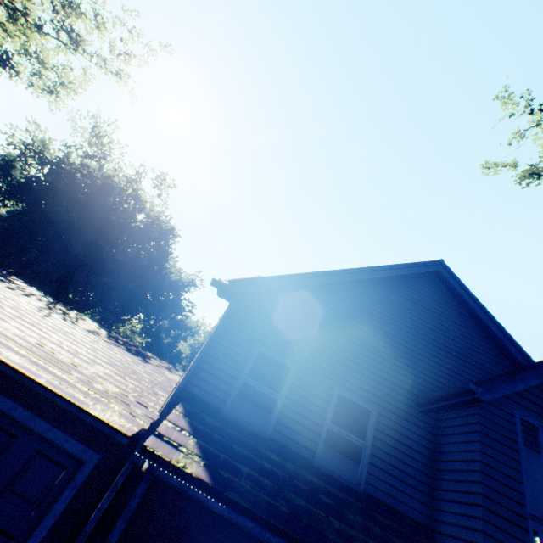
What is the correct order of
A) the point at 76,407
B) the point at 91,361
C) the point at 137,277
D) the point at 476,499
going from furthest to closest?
1. the point at 137,277
2. the point at 91,361
3. the point at 476,499
4. the point at 76,407

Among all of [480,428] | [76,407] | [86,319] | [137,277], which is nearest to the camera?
[76,407]

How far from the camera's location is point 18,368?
3.98 metres

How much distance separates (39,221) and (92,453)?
3088 cm

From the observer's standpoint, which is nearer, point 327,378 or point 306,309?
point 327,378

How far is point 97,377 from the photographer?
5238mm

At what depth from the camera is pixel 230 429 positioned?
504cm

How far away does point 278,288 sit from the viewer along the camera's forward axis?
6887 millimetres

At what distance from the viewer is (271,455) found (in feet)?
16.1

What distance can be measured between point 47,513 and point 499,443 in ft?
25.6

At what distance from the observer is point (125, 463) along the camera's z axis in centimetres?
466

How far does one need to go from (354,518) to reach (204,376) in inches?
140

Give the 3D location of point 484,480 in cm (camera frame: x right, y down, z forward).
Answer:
(365, 360, 467)

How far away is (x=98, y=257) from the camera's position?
30656 millimetres

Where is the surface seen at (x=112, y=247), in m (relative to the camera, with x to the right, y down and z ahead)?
(-18.91, -2.88, 32.28)

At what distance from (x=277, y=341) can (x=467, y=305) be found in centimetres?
593

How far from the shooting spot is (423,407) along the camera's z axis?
6152 millimetres

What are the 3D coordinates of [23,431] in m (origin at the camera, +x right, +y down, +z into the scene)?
(-4.25, 2.74, 4.65)

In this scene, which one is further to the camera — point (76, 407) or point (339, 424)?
point (339, 424)

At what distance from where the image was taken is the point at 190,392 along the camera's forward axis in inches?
216

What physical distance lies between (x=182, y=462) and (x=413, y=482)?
4646 millimetres

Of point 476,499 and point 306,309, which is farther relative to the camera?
point 306,309

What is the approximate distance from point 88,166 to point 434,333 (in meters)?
34.3
